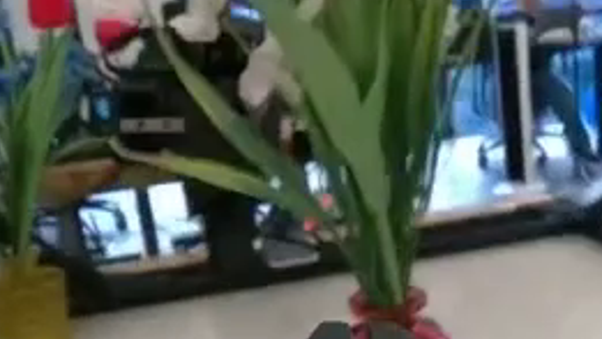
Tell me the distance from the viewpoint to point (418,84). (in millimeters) 290 millimeters.
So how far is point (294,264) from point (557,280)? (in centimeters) 25.8 centimeters.
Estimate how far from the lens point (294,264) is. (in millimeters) 768 millimeters.
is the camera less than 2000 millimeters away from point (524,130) No.
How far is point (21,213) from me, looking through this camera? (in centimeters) 64.1 centimeters.
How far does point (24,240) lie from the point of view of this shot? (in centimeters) 64.8 centimeters.
